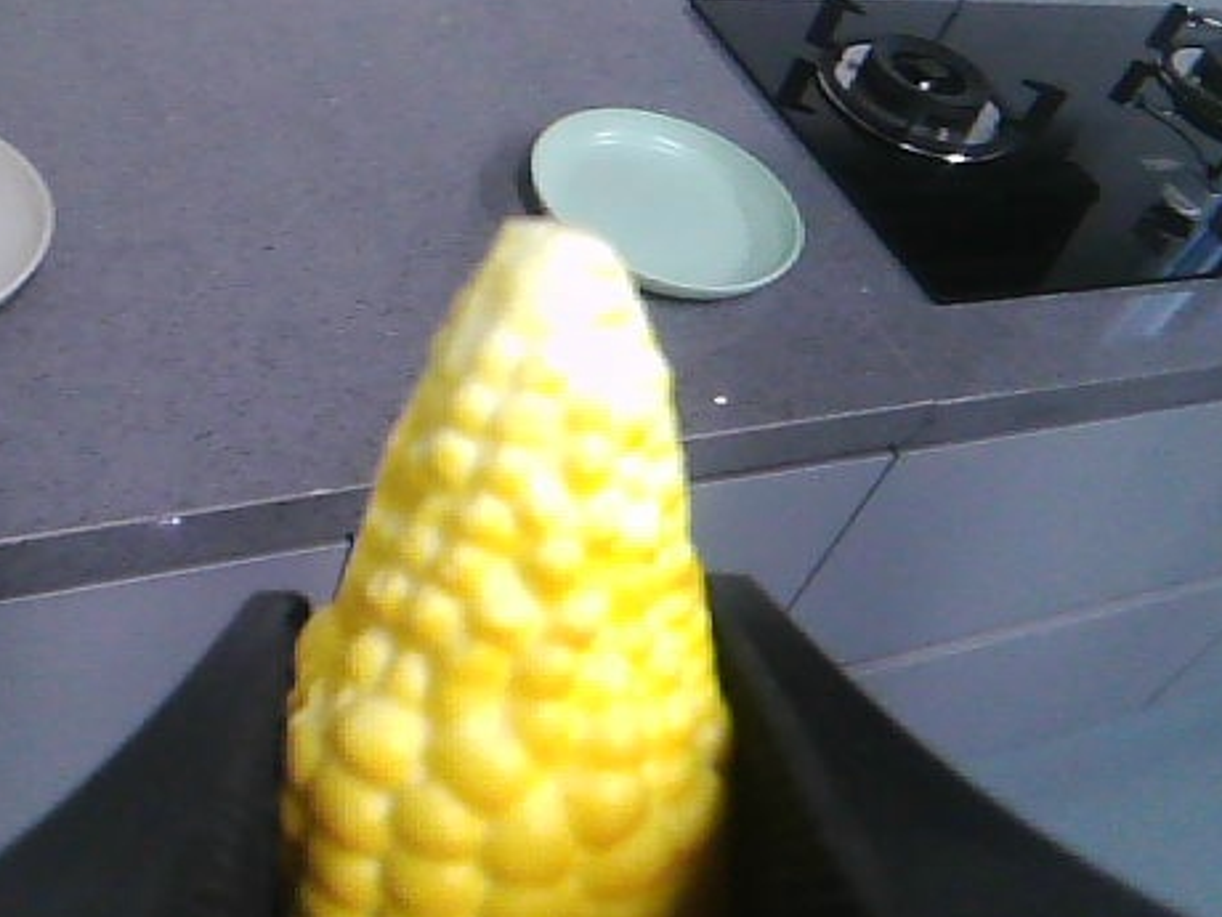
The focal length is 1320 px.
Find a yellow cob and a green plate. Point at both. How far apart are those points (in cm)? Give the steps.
Yellow cob: pixel (506, 798), depth ≈ 9.2 cm
Green plate: pixel (689, 205), depth ≈ 96.1 cm
Gap across the image ≈ 18.3 cm
Depth gap = 96.1 - 9.2 = 86.9 cm
Distance = √(gap across the image² + depth gap²) = √(18.3² + 86.9²) = 88.8 cm
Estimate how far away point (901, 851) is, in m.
0.08
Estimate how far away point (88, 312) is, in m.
0.74
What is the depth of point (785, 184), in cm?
102.7
